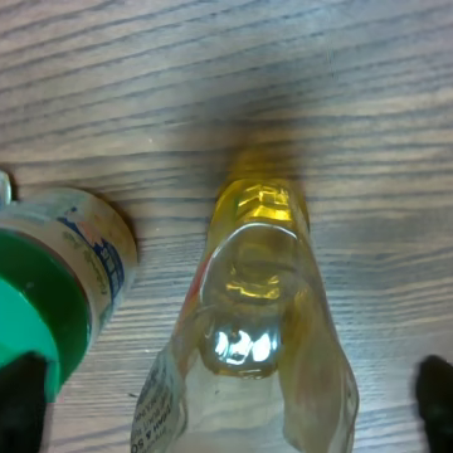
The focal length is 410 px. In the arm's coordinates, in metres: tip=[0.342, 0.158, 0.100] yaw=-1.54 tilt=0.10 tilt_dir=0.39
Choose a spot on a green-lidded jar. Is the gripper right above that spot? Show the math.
Green-lidded jar: pixel (9, 290)
Going straight down, the gripper lands at: (250, 223)
Offset right in the image ≈ -0.070 m
Offset up in the image ≈ 0.006 m (measured parallel to the ground, though from here the point appears below the landing spot)
Image right, in the arm's axes = (cos(yaw), sin(yaw)) = (cos(-1.54), sin(-1.54)) = (0.031, -1.000)
Image up, in the arm's axes = (-sin(yaw), cos(yaw)) = (1.000, 0.031)
Move = offset right × image right + offset up × image up = -0.070 × (0.031, -1.000) + 0.006 × (1.000, 0.031) = (0.004, 0.070) m
New position = tip + move = (0.342, 0.158) + (0.004, 0.070) = (0.346, 0.228) m
Length of the move = √(0.004² + 0.070²) = 0.070 m
Lined up (within 0.02 m)? 0.070 ≥ 0.02, so no
